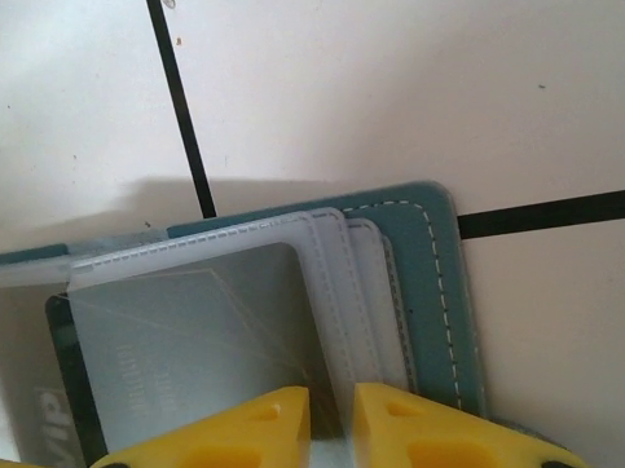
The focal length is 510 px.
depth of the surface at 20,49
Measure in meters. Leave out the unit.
0.132
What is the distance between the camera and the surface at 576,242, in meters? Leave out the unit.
0.074
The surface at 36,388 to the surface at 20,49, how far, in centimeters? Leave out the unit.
8.9
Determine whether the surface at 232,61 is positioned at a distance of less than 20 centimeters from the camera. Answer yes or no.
Yes
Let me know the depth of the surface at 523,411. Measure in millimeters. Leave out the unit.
84
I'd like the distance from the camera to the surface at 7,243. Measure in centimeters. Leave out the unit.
15.6
